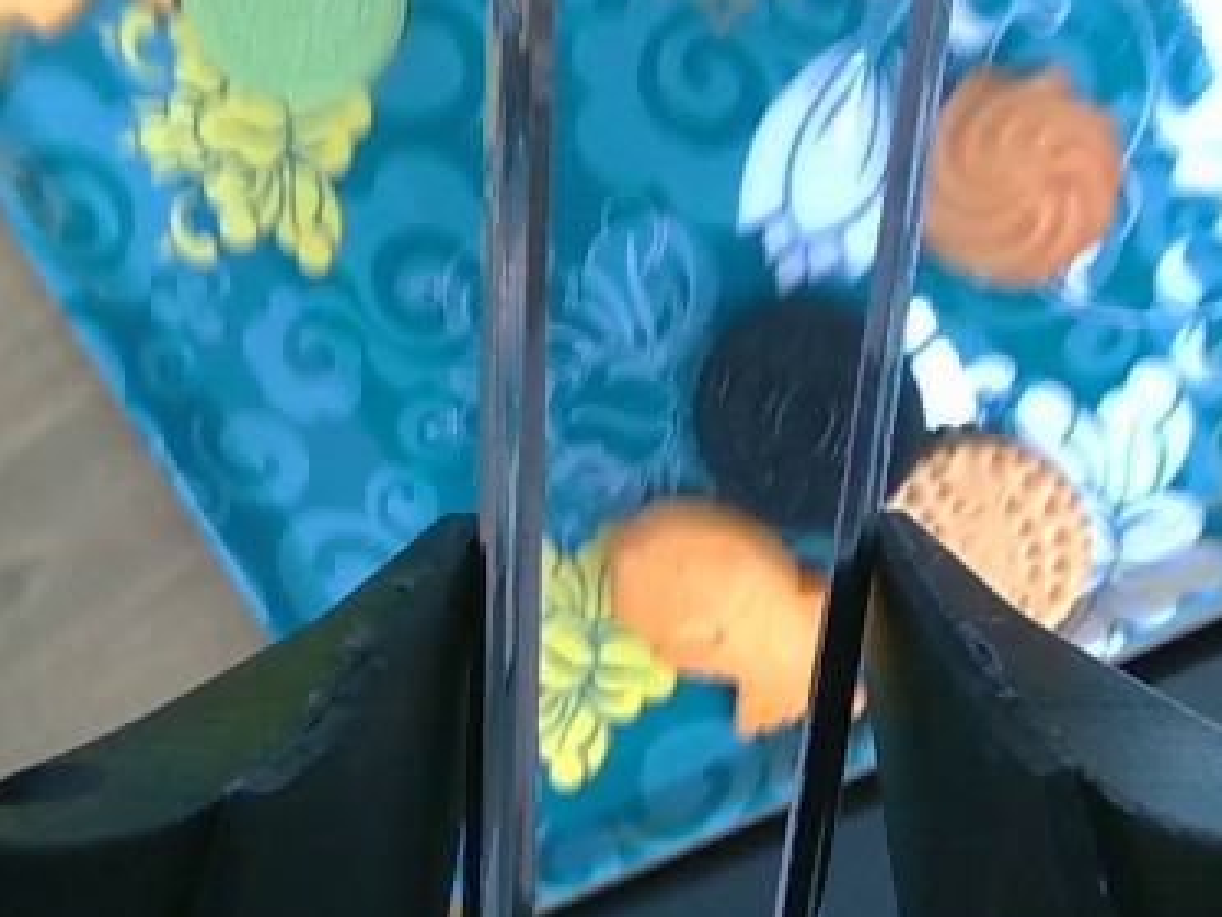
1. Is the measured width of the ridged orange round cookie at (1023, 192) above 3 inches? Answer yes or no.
no
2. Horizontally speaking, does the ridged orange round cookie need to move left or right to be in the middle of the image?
left
